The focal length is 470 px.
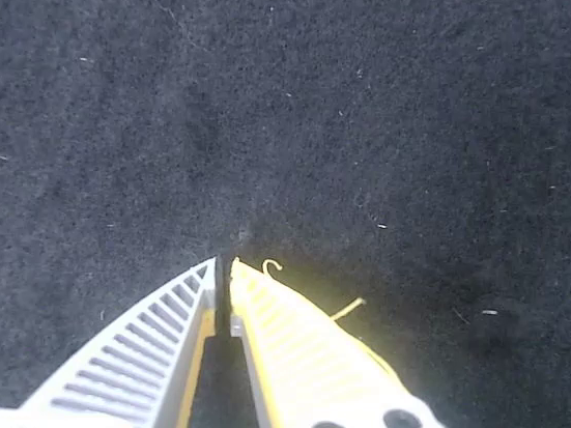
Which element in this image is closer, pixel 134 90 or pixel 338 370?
pixel 338 370

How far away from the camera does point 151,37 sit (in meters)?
0.131

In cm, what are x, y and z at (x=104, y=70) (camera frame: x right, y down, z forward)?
(-5.1, -4.0, 12.9)

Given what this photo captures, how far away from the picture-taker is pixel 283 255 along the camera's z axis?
133mm

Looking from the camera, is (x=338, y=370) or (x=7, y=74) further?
(x=7, y=74)

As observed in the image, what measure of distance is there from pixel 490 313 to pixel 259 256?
2.71 inches

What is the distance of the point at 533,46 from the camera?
0.142m

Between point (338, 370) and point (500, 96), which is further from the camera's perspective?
point (500, 96)

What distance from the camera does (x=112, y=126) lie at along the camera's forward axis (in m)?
0.129

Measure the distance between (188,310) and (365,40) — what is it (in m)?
0.091

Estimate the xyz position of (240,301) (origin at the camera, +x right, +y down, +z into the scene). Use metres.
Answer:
(-0.010, 0.020, 0.110)

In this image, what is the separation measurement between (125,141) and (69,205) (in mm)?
23

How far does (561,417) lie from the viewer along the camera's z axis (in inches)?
5.59

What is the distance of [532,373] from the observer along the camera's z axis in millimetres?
141

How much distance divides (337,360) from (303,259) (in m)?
0.051

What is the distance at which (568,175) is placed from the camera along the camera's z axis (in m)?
0.143

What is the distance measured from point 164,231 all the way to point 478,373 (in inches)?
3.86

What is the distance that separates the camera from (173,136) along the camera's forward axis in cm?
13.1

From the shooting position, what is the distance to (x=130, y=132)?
0.426ft

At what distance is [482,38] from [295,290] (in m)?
0.092

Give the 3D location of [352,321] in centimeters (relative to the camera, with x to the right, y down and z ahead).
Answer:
(1.9, 3.0, 13.5)
